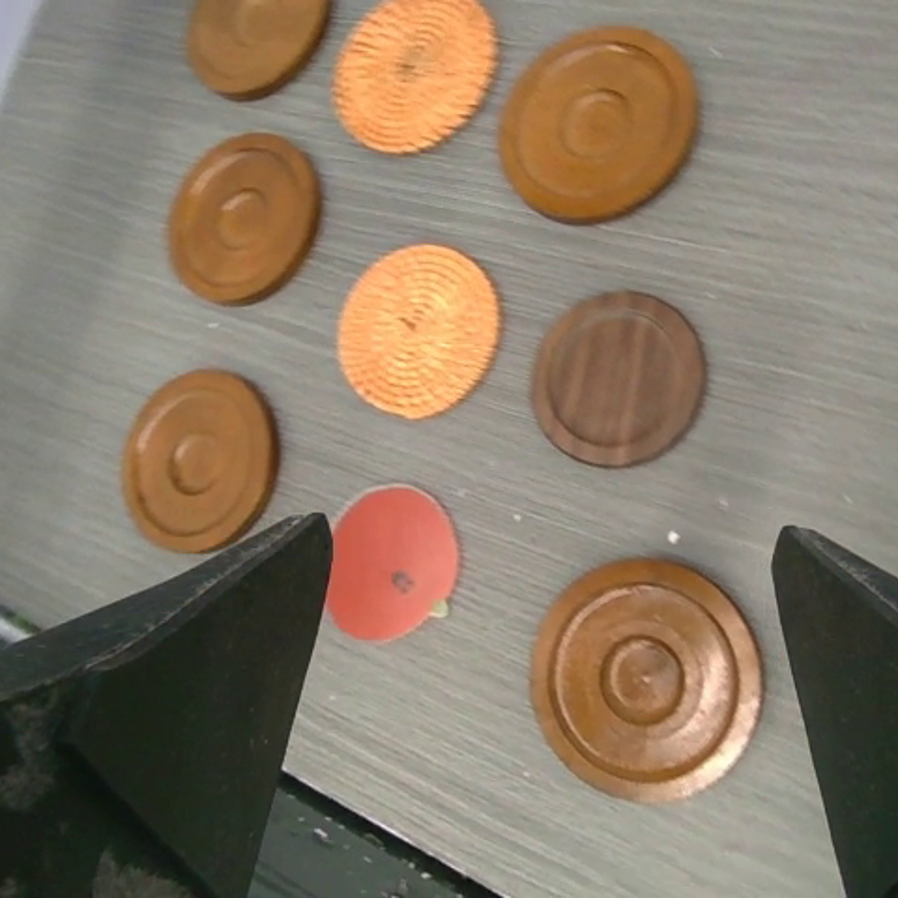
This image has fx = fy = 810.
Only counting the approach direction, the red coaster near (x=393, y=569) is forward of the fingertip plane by 14.3 centimetres.
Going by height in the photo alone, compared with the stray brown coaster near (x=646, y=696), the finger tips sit higher.
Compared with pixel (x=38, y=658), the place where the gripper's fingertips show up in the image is higher.
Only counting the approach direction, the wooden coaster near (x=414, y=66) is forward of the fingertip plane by 39.7 centimetres.
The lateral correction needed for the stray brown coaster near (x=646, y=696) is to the right.
